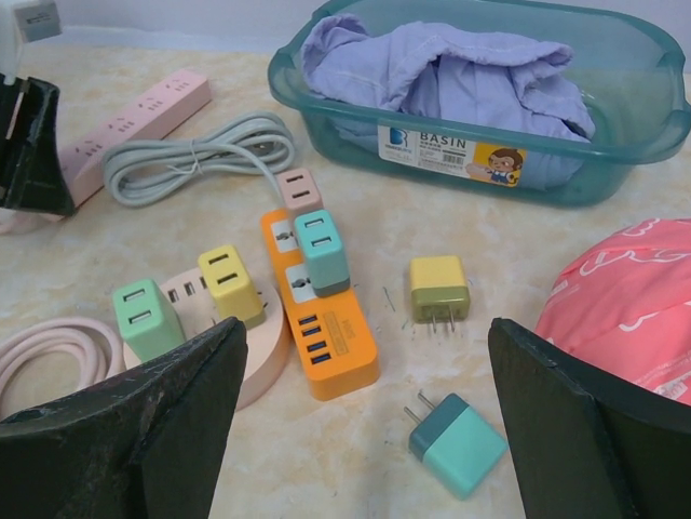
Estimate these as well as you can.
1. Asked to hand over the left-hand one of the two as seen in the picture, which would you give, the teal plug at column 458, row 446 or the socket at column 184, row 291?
the socket
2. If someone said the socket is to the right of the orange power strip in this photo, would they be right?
no
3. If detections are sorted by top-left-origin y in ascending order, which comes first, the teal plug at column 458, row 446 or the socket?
the socket
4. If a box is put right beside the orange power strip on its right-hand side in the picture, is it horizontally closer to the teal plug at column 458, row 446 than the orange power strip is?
yes
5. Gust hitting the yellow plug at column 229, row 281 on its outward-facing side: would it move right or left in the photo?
right
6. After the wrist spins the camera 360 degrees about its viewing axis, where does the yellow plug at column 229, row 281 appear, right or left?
left
